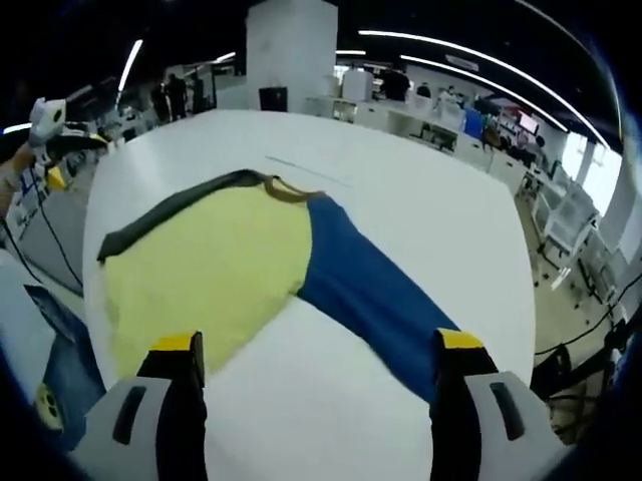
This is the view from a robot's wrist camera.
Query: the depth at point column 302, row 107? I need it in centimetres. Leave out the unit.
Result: 260.8
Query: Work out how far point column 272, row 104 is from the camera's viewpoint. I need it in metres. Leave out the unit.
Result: 2.331
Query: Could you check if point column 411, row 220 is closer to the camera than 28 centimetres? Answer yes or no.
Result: No
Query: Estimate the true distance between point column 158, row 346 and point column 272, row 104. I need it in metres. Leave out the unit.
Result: 2.957
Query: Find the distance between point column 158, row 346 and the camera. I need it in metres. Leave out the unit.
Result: 0.073
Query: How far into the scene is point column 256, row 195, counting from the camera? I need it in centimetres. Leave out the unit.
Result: 39.8
